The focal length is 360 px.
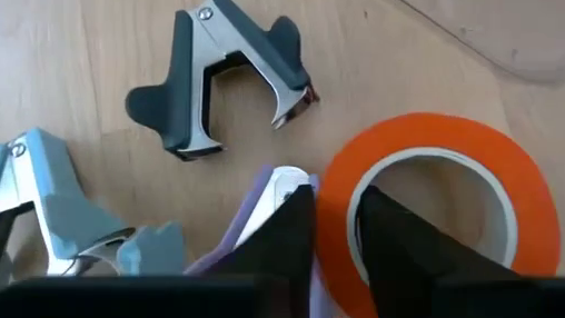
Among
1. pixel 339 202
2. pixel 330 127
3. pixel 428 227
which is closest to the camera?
pixel 428 227

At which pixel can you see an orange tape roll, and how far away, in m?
[442,215], 0.119 m

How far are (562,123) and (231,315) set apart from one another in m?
0.128

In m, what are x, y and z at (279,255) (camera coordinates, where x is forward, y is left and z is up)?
(0.066, 0.000, -0.017)

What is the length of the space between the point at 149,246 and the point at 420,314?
77 mm

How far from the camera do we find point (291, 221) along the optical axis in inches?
3.15

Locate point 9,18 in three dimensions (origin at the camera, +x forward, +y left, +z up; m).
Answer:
(0.140, 0.103, 0.053)

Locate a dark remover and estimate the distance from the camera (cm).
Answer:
[218, 69], 11.6 cm

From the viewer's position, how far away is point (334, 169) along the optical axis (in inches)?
3.99

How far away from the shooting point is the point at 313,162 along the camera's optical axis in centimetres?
12.6

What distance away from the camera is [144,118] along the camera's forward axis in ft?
0.337

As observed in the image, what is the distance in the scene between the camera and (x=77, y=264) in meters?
0.107

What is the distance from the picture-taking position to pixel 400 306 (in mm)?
75

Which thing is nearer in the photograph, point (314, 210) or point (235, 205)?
point (314, 210)

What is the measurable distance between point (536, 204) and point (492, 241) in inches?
0.68

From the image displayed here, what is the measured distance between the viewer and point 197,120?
10.6 centimetres

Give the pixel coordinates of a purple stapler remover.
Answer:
(268, 215)

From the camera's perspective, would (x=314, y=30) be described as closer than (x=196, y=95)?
No

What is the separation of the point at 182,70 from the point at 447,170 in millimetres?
90

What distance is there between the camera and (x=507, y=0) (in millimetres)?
116
